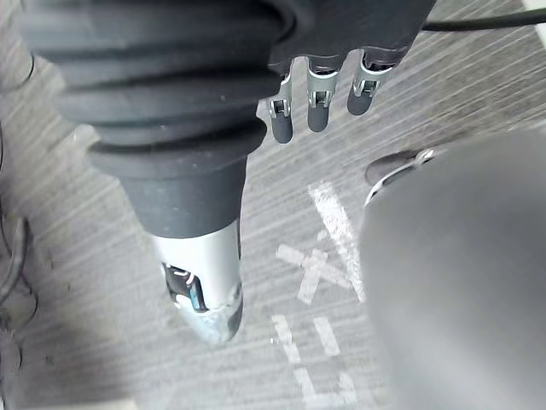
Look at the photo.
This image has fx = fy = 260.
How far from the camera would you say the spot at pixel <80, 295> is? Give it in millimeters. 1027
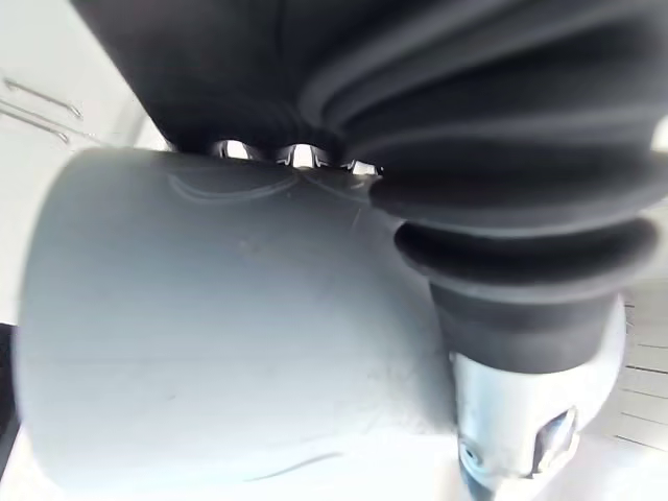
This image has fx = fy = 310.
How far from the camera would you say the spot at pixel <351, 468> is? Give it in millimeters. 87
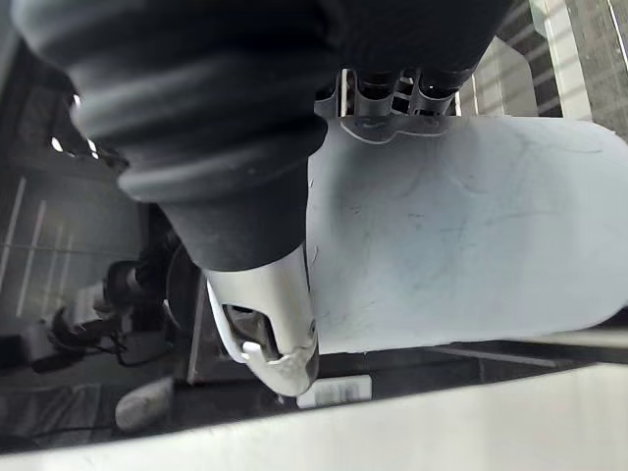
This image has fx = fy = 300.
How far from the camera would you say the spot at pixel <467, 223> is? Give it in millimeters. 95
